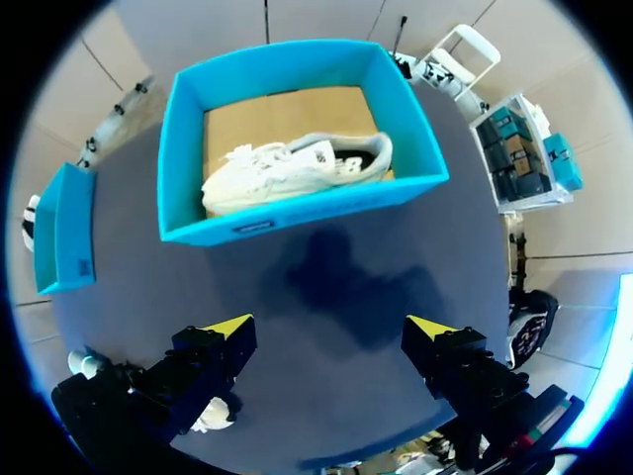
I need to know which of the shoe at x=288, y=169 and the spot at pixel x=370, y=274 is farther from the camera. Format: JSON
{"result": "spot at pixel x=370, y=274"}
From this vantage point, how far off is the spot at pixel x=426, y=393, in meters? Format: JSON
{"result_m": 0.366}
Taking the spot at pixel x=439, y=175 as the reference, how far behind it is the spot at pixel x=487, y=211 in depth, in meters? Format: JSON
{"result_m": 0.178}
What's the camera's distance to the spot at pixel x=187, y=134, in meters? Format: JSON
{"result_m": 0.258}
